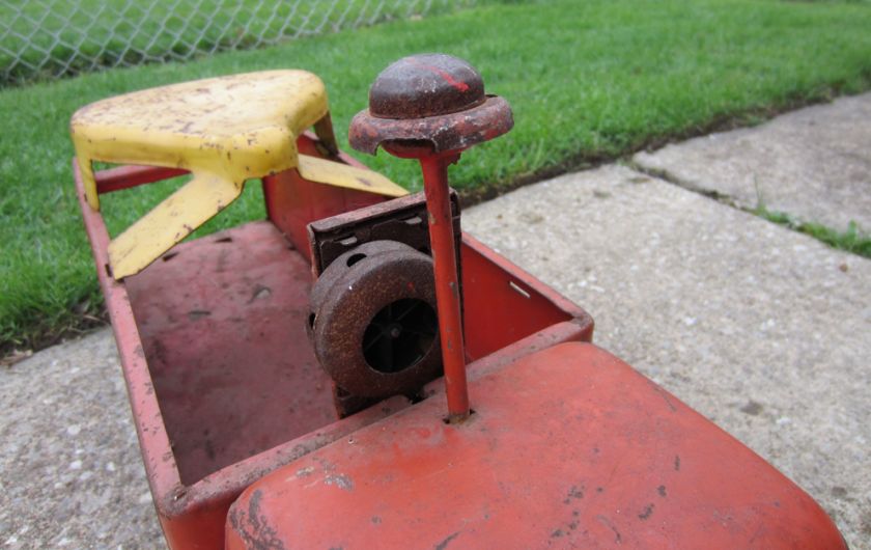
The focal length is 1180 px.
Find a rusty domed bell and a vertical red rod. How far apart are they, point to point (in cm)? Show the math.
Rusty domed bell: pixel (429, 106), depth: about 56.8 cm
Vertical red rod: pixel (447, 281), depth: about 61.9 cm
Offset in the image plane: about 8.5 cm
Depth offset = 61.9 - 56.8 = 5.1 cm
Straight-line distance = sqrt(offset in the image plane^2 + depth offset^2) = sqrt(8.5^2 + 5.1^2) = 9.9 cm
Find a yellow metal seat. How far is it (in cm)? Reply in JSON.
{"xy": [207, 148], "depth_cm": 85.3}
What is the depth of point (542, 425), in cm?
64.0
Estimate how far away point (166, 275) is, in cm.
112.5
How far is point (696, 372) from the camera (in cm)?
105.3
